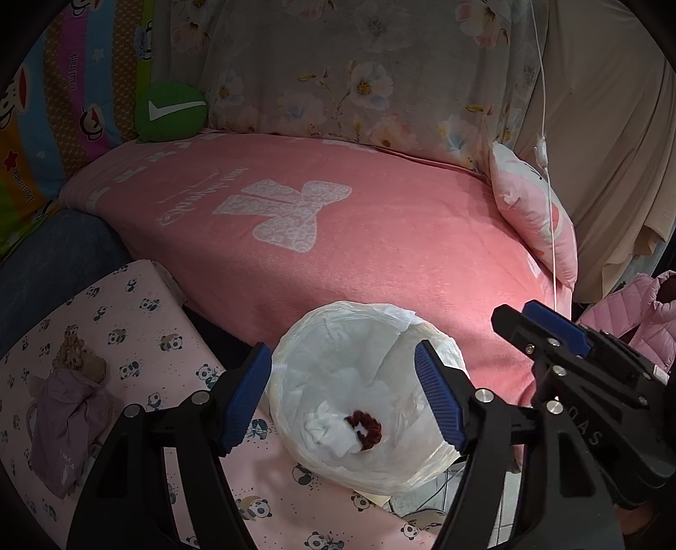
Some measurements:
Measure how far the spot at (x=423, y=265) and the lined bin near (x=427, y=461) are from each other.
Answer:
29.2 cm
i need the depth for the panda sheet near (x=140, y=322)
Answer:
28.7 cm
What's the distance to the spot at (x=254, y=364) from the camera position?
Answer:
10.6 cm
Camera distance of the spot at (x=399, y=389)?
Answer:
41.8 cm
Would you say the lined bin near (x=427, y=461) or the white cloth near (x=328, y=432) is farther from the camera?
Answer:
The white cloth
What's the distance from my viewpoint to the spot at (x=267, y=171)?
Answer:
59.3 cm
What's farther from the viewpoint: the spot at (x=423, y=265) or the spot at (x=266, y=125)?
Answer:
The spot at (x=266, y=125)
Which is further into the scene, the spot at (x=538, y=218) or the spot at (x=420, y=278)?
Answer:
The spot at (x=538, y=218)
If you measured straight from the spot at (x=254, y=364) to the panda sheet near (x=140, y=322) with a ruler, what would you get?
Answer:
31.4 cm
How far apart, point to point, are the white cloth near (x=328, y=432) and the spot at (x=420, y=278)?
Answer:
29.5 cm
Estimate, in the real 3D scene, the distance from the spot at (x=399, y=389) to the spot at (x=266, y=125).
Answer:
101.0 cm
